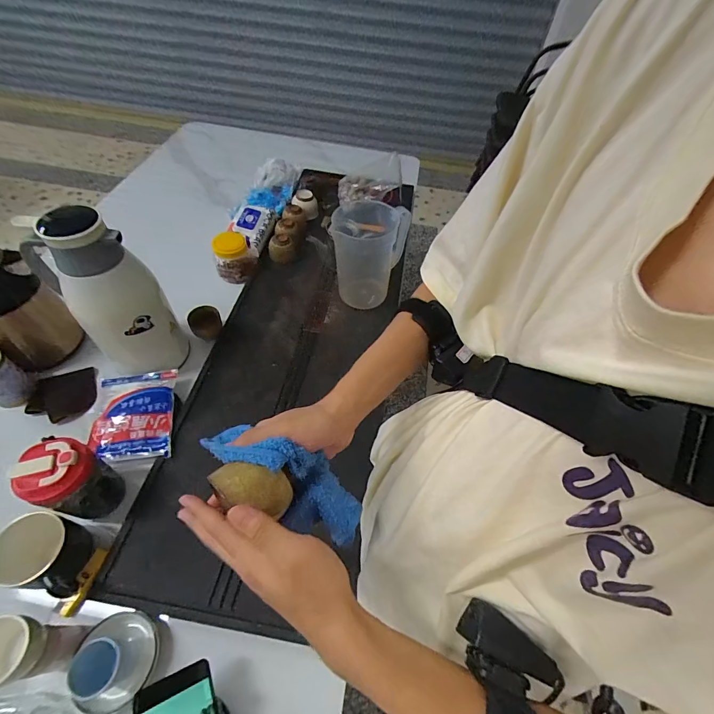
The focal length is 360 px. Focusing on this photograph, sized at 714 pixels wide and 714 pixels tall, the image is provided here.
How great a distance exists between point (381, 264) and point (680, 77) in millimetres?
723

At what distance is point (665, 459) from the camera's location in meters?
0.156

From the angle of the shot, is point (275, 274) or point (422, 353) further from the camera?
point (275, 274)

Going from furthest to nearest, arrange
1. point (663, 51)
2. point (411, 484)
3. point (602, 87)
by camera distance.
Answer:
point (411, 484), point (602, 87), point (663, 51)

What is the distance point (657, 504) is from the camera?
16.2 cm

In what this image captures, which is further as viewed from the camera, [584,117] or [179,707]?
[179,707]

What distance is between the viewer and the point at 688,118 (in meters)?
0.160

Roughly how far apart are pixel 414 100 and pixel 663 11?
53.8cm

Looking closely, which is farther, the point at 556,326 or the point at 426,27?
the point at 426,27

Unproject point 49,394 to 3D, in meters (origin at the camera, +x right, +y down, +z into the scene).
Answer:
(-0.581, 0.070, 0.682)

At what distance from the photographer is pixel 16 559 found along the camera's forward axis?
0.445m

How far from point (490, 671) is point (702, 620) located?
16.9 cm

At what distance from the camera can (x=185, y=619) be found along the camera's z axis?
48.9 cm

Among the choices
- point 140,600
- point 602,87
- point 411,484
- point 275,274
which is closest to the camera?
point 602,87

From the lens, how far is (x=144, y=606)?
1.612 feet

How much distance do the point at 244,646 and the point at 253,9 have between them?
0.670 meters

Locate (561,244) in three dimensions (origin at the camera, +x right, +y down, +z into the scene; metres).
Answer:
(0.126, -0.070, 0.223)

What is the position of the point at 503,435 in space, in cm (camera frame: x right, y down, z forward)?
(10.6, 5.7, 26.3)

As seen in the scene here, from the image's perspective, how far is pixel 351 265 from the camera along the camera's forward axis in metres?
0.852

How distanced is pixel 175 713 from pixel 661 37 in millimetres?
669

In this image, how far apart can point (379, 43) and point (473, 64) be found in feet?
0.418

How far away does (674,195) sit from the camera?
16.0 cm

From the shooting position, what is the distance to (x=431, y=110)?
2.170 ft
